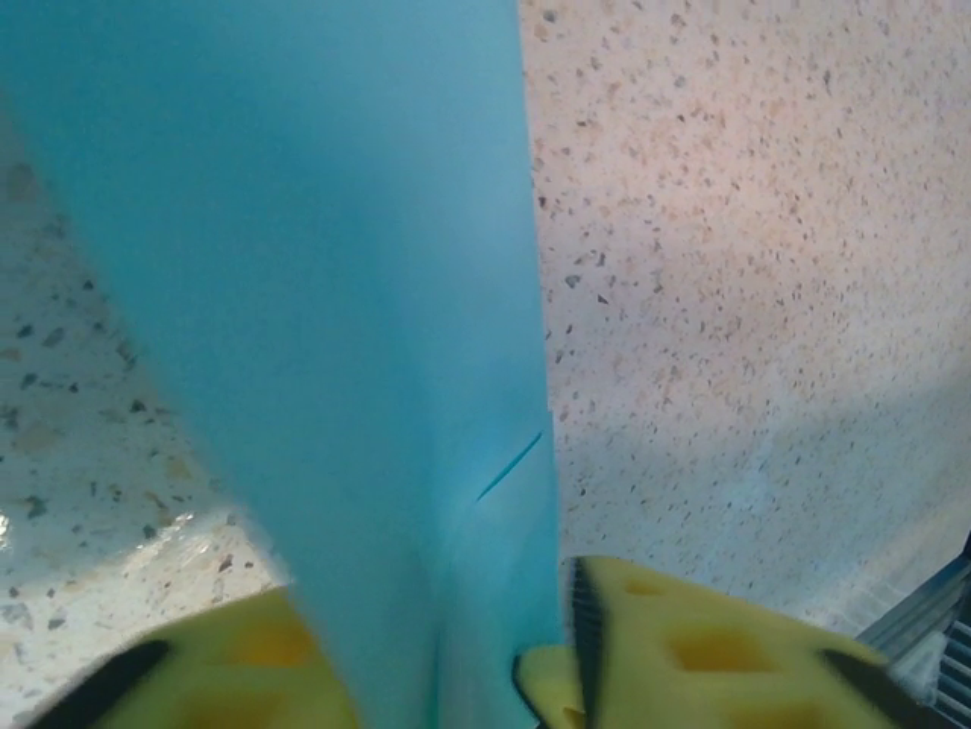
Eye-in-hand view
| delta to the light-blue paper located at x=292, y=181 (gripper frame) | left 3.2 cm, up 5.6 cm, forward 2.8 cm |
